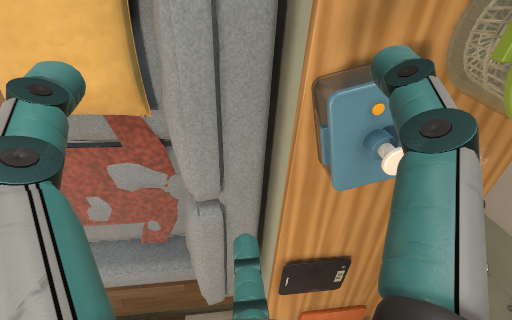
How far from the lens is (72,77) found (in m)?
0.10

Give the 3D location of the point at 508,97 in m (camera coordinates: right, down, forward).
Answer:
(0.362, -0.090, 0.361)

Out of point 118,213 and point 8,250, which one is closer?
point 8,250

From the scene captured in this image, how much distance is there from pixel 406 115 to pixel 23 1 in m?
0.89

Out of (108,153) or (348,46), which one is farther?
(108,153)

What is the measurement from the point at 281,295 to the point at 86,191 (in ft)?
2.98

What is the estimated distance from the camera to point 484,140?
600mm

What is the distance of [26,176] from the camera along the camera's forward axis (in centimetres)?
6.1

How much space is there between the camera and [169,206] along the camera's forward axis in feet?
3.91

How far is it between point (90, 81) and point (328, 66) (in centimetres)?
66.2

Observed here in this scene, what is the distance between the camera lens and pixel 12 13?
24.21 inches

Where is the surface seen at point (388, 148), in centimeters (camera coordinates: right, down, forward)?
(20.5, -1.8, 38.9)

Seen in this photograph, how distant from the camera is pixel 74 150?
97.0cm

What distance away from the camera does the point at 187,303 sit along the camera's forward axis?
2498 mm

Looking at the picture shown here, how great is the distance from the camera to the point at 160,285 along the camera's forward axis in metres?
2.27

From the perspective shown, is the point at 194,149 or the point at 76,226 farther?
the point at 194,149

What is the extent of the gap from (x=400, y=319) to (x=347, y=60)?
1.552ft

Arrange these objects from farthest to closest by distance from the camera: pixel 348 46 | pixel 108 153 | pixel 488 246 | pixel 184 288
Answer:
pixel 184 288 → pixel 488 246 → pixel 108 153 → pixel 348 46

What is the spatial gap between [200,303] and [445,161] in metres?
2.92

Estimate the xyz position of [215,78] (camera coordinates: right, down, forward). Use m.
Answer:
(-0.090, -0.181, 0.561)

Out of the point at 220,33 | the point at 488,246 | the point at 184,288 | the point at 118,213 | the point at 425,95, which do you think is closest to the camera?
the point at 425,95

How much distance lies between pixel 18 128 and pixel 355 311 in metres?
1.19

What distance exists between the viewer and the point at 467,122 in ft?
0.22
